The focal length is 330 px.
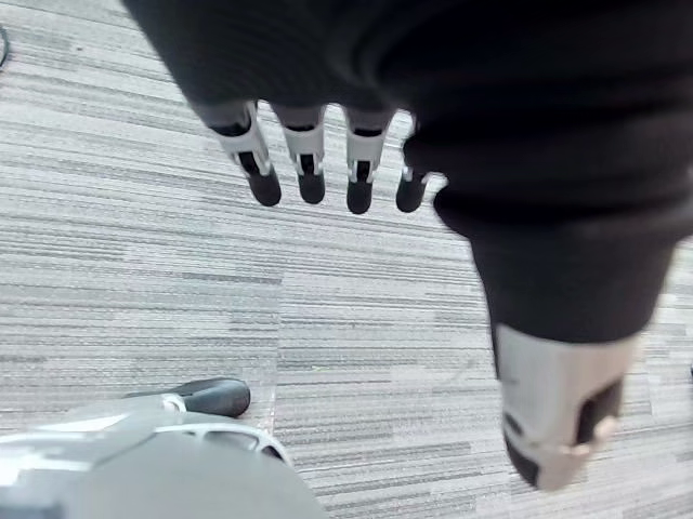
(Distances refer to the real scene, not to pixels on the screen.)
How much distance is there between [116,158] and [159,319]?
27.3 centimetres

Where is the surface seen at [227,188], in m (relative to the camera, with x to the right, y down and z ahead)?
(-0.221, -0.142, 0.571)

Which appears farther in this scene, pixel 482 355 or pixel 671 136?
pixel 482 355

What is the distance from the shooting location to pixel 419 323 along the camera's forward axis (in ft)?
2.069

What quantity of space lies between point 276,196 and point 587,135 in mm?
154

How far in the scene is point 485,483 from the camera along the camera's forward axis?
2.048 ft

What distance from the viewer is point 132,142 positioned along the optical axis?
1.784 ft

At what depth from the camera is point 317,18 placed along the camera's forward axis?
4.9 centimetres

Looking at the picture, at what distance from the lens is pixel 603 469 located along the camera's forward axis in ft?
2.399

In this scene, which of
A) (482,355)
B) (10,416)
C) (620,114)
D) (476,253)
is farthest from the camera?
(482,355)

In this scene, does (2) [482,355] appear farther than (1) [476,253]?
Yes

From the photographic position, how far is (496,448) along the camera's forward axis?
0.644m

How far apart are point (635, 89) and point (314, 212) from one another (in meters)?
0.561

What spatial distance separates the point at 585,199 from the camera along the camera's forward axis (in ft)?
0.237

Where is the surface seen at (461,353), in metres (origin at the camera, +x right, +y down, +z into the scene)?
(0.213, 0.166, 0.652)

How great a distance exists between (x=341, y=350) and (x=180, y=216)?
0.353 metres

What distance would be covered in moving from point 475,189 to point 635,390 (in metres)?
1.042

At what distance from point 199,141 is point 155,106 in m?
0.094

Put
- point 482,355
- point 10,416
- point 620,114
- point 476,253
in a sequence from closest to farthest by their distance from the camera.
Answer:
1. point 620,114
2. point 476,253
3. point 10,416
4. point 482,355

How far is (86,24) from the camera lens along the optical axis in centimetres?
56.0

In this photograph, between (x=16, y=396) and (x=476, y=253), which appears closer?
(x=476, y=253)

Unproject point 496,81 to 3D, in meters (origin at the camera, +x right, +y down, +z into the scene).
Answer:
(0.029, -0.039, 0.068)

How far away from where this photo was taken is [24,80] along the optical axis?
0.510 meters
